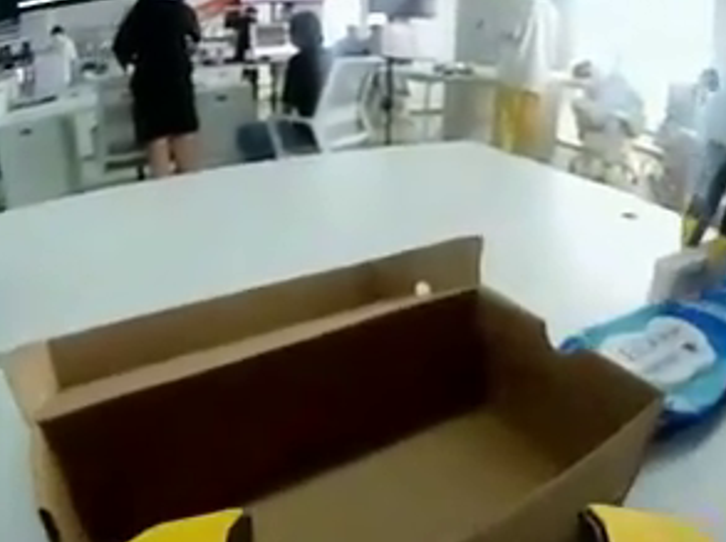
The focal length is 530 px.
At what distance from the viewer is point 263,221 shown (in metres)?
0.727

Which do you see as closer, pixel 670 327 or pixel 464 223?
pixel 670 327

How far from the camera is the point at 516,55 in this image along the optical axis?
11.052 feet

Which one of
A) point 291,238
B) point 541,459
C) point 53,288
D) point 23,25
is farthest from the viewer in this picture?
point 23,25

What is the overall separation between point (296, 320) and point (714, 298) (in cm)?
39.0

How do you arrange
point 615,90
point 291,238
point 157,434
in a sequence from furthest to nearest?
1. point 615,90
2. point 291,238
3. point 157,434

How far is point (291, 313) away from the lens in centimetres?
45.0

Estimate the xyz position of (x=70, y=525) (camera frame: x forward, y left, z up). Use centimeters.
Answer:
(19.6, 14.1, -11.7)

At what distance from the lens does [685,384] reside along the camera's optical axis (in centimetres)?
31.9

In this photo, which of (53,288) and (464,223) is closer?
(53,288)

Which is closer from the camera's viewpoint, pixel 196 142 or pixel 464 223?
pixel 464 223

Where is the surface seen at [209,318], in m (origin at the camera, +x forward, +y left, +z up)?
(0.416, 0.127, -0.038)

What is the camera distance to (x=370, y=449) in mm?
327

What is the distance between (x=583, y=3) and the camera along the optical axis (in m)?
4.673

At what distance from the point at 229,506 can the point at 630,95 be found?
415.9cm

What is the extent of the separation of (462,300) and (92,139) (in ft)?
10.255

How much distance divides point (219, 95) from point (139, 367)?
2.744m

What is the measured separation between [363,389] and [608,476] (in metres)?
0.158

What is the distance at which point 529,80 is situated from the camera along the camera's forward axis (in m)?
3.430

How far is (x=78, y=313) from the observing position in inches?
19.60

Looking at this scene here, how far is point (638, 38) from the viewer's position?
4258 millimetres

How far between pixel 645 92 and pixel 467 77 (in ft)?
5.170

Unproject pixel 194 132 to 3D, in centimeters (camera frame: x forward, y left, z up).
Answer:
(267.4, 92.6, 75.0)
